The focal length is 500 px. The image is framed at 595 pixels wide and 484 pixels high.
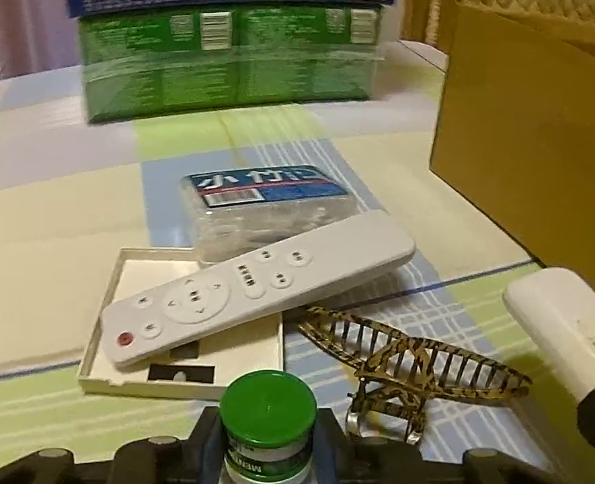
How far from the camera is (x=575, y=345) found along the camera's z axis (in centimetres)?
14.6

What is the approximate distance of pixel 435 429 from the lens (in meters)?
0.189

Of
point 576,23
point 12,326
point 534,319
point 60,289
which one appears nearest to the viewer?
point 534,319

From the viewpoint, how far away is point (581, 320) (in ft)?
0.502

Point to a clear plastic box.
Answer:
[269, 206]

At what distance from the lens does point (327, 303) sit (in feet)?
0.795

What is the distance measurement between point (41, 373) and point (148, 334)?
54mm

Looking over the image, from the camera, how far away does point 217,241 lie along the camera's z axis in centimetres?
23.5

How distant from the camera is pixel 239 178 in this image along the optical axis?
0.863 feet

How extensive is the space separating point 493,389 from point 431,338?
4.0 centimetres

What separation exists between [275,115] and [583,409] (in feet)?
1.144

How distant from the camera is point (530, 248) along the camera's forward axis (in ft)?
0.948

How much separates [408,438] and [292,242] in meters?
0.102

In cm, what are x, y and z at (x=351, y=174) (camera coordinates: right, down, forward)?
(3.8, -4.8, 35.1)

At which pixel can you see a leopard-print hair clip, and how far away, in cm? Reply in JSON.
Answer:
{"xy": [411, 355], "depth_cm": 21.3}

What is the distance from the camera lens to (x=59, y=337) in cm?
21.1

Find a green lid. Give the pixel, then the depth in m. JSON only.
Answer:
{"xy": [267, 439], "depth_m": 0.131}

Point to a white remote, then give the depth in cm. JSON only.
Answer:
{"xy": [256, 294], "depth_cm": 21.2}

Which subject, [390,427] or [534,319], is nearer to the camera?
[534,319]

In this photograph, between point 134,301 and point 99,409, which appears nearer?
point 99,409

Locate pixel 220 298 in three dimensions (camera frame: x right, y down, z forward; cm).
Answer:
(-3.3, 2.4, 21.2)

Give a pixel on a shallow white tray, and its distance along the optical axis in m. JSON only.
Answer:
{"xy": [142, 371], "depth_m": 0.200}
